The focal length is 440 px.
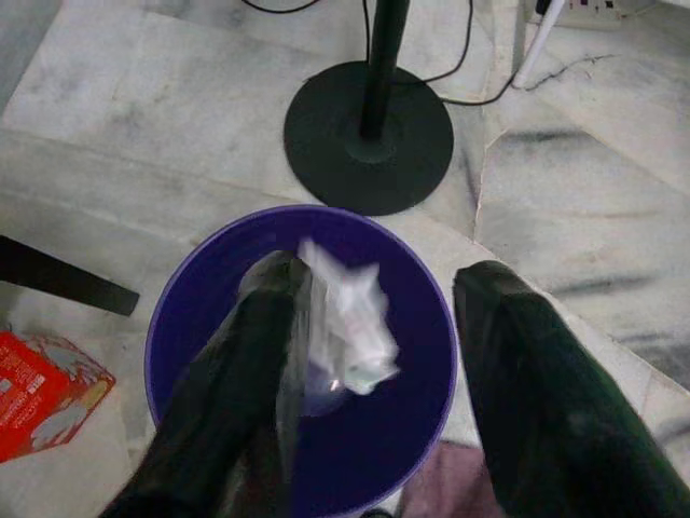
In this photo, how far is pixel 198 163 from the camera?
0.725m

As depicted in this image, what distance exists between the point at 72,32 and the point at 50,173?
0.866 feet

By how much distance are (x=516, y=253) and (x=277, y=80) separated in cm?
50.5

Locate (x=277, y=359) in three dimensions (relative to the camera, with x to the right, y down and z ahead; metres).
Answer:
(-0.009, 0.015, 0.063)

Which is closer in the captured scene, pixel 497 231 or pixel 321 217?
pixel 321 217

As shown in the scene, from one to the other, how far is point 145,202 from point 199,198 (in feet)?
0.285

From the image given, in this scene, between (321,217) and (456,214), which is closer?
(321,217)

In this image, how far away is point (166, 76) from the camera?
758 mm

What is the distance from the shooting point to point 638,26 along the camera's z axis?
849 millimetres

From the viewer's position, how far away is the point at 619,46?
83.5cm

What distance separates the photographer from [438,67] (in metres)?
0.789

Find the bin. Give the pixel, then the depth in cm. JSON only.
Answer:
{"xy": [426, 389], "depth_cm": 42.3}

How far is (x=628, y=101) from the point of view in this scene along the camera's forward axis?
0.810 m

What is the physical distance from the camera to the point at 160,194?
70.9 cm

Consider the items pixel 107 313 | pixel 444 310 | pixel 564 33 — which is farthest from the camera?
pixel 564 33

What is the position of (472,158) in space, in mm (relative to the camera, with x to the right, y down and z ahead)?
(222, -168, 754)

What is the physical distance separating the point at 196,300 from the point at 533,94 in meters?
0.702

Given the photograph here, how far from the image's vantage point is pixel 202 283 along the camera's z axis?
40.6cm
